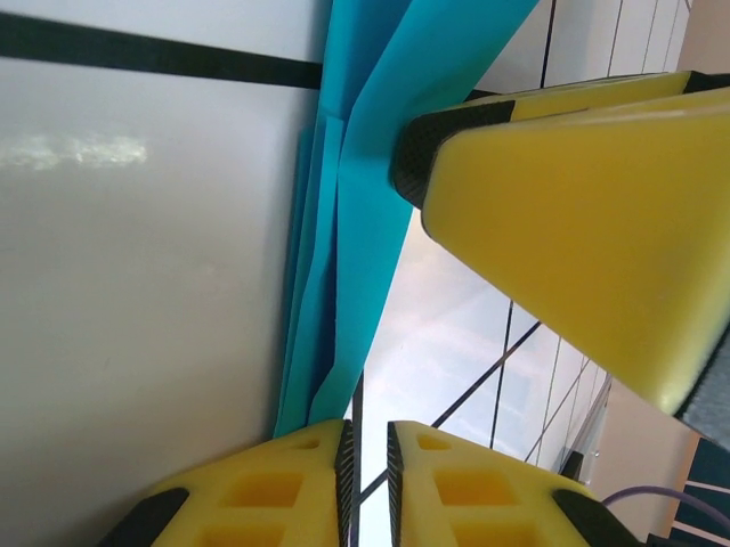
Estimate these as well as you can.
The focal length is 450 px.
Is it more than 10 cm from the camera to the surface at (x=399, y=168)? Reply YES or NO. NO.
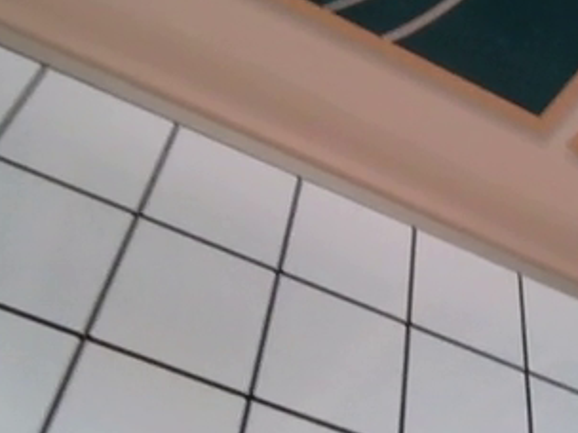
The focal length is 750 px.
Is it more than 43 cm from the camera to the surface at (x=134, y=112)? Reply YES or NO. YES.
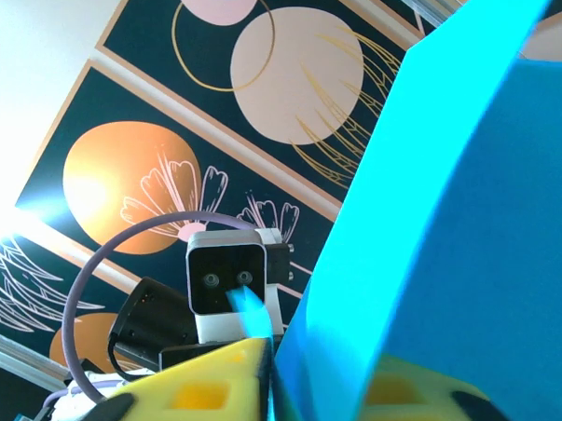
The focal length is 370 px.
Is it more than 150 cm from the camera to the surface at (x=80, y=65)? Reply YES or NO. NO.
